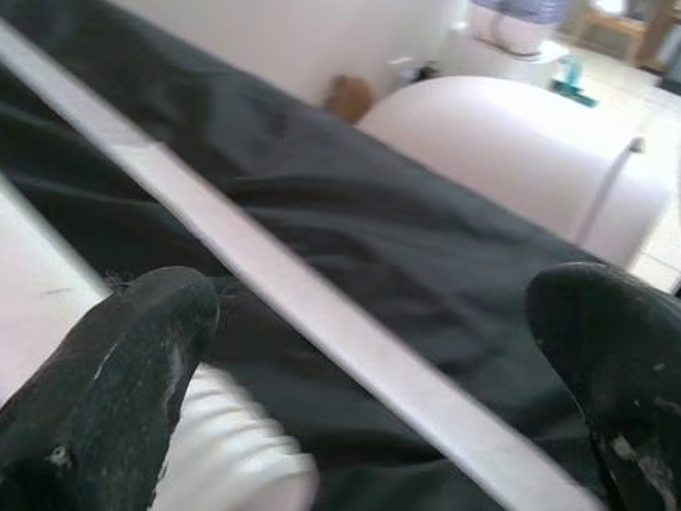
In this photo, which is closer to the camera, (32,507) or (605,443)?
(32,507)

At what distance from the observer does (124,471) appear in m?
0.067

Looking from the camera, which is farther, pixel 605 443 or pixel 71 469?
pixel 605 443

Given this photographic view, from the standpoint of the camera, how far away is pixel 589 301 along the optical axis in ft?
0.281

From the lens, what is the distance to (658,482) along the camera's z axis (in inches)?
2.66

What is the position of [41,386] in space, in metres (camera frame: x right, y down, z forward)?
(-0.034, 0.015, 0.064)

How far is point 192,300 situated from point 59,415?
34 mm

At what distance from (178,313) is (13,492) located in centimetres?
3.3

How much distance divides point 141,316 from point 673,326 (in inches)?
2.70

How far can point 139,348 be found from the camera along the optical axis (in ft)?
0.231

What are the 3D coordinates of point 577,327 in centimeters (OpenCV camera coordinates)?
(3.6, 1.1, 8.7)

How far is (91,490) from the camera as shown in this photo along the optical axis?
0.060m

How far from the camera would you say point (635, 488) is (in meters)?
0.073

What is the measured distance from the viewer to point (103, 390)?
2.46 inches

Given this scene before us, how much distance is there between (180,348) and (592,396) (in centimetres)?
6.1

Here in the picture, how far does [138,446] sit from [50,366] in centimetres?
1.4

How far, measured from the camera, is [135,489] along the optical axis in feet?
0.230

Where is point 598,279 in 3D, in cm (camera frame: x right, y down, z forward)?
(4.0, 0.4, 8.7)

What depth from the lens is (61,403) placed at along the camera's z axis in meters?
0.060
